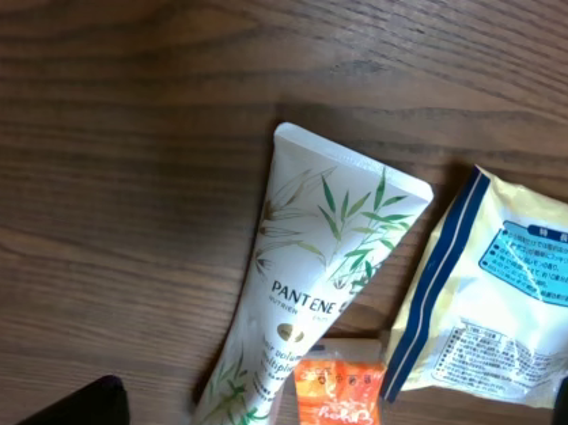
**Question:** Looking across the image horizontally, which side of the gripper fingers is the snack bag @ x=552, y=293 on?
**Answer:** Right.

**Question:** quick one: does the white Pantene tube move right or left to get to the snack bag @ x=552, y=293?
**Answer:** Right.

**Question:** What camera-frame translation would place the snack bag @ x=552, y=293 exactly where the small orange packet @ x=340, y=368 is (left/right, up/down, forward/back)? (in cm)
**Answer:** Left by 10.6 centimeters, down by 4.3 centimeters and forward by 2.1 centimeters.

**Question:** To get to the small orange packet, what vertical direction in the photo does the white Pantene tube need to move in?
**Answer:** Down.

